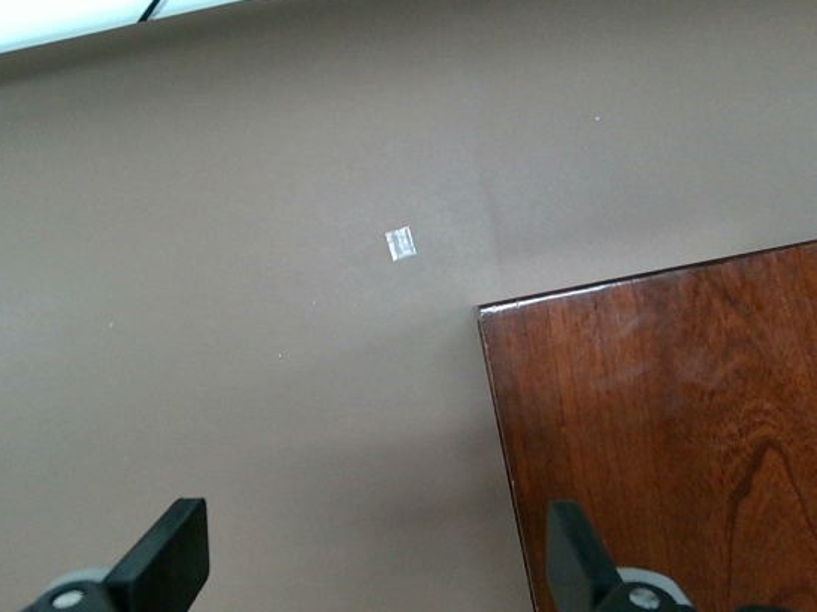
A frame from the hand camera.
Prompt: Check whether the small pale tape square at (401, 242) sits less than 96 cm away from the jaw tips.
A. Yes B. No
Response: A

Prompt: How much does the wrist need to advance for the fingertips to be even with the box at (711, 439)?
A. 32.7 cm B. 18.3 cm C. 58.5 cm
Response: B

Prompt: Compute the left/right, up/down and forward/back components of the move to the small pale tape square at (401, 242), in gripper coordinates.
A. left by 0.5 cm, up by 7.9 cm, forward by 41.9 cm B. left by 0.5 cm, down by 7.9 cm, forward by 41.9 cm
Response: A

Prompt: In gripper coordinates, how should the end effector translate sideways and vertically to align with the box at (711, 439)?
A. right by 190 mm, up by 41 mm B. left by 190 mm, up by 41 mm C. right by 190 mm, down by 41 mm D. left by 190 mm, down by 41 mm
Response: C

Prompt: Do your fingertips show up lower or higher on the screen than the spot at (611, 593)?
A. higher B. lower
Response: A

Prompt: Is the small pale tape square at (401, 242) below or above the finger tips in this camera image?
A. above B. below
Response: A

